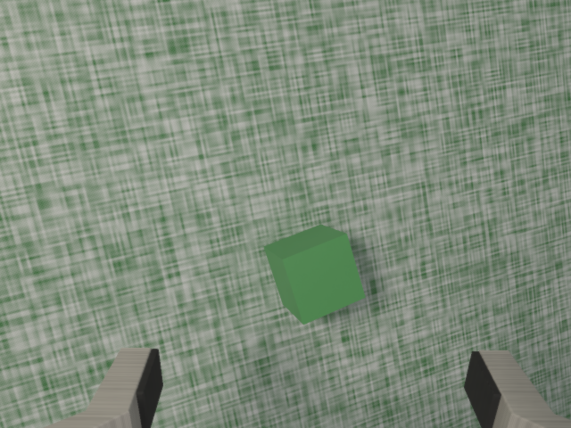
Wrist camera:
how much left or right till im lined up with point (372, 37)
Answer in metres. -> Right: 0.032 metres.
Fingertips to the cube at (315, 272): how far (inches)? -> 2.4 inches.
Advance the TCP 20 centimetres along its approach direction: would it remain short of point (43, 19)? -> No.
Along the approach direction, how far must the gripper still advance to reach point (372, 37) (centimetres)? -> 13.1 centimetres.
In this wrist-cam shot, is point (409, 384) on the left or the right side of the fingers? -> Right.
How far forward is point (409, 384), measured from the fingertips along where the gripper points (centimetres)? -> 8.2 centimetres.
